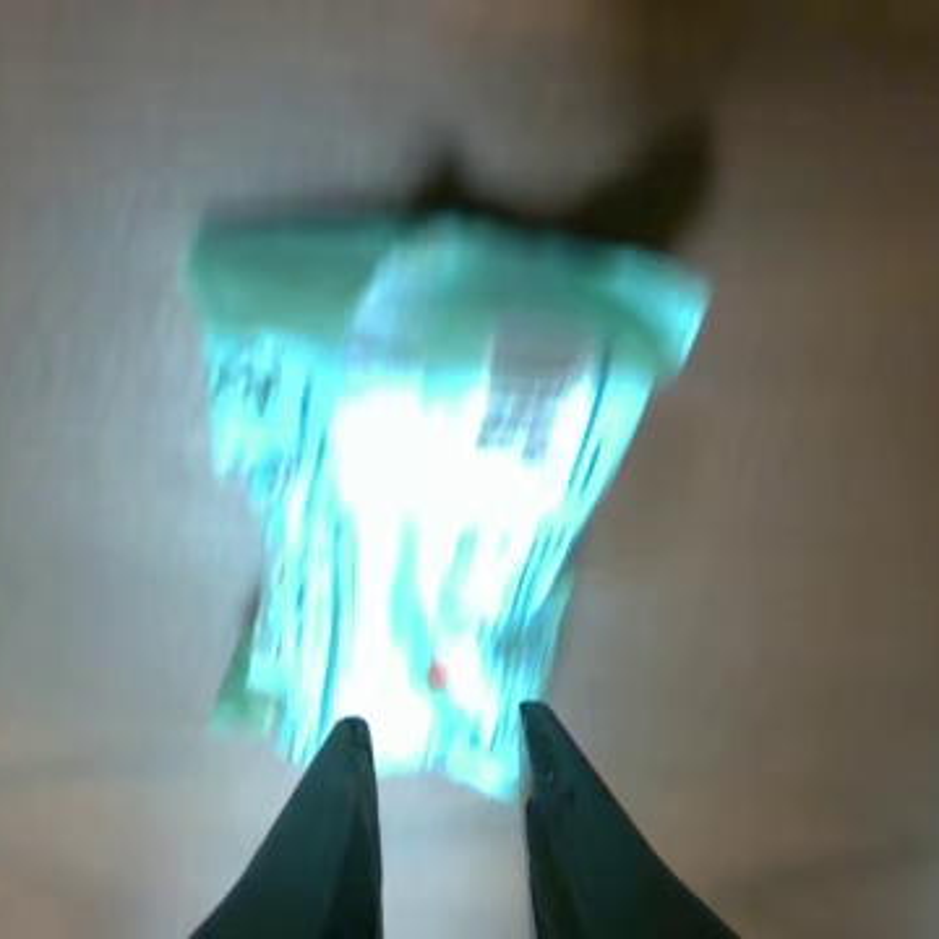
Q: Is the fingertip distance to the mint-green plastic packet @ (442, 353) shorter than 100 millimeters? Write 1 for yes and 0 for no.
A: 1
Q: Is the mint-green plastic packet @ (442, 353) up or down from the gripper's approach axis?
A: up
